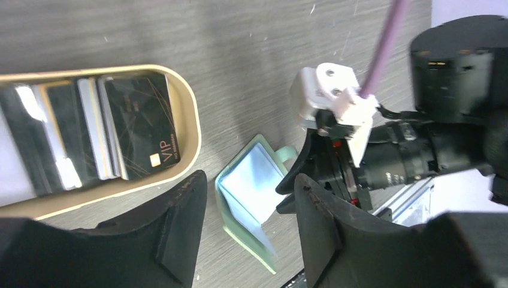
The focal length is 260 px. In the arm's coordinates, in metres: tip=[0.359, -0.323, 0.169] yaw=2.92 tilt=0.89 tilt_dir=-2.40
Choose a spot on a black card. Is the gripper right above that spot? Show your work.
Black card: at (138, 95)
Where the gripper would land: (177, 145)
Gap right in the picture ≈ -0.033 m
Gap up in the picture ≈ 0.047 m
Picture right, in the arm's axes = (cos(yaw), sin(yaw)) = (cos(2.92), sin(2.92)) = (-0.976, 0.220)
Picture up, in the arm's axes = (-sin(yaw), cos(yaw)) = (-0.220, -0.976)
Move = gap right × picture right + gap up × picture up = -0.033 × (-0.976, 0.220) + 0.047 × (-0.220, -0.976) = (0.022, -0.053) m
Goal = tip + move = (0.359, -0.323) + (0.022, -0.053) = (0.381, -0.376) m
Length of the move = √(0.022² + (-0.053)²) = 0.057 m
Lined up (within 0.02 m)? 0.057 ≥ 0.02, so no
